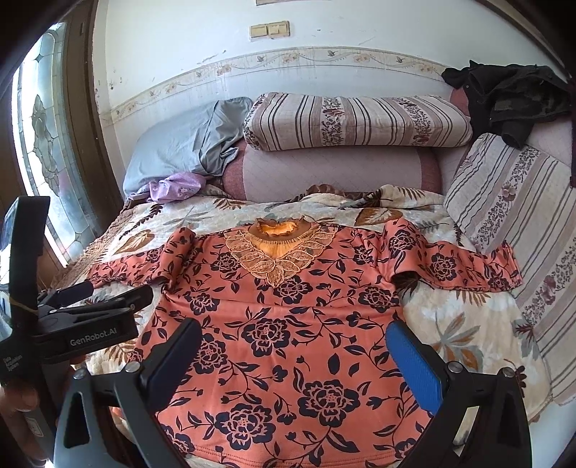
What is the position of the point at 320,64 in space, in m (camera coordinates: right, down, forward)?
(0.119, -0.782, 0.665)

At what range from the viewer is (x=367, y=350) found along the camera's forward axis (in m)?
0.30

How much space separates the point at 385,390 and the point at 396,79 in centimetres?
106.9

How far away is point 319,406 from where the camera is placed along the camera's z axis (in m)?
0.24

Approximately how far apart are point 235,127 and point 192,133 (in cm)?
18.1

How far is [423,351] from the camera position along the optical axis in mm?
81

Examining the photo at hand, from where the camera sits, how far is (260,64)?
2.239 ft

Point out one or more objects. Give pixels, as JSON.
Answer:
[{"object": "striped cushion", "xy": [522, 230]}]

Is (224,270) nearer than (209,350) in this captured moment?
No

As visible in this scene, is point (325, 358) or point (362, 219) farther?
point (362, 219)

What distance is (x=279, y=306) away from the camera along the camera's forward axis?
36.2cm

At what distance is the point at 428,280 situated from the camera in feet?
1.23

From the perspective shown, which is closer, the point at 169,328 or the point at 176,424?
the point at 176,424

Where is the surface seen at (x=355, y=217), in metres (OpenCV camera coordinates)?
(0.182, -0.103, 0.613)

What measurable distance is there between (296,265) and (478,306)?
0.41 metres

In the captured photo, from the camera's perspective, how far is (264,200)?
0.76 meters

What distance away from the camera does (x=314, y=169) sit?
0.68 m

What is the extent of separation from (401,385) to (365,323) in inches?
4.73
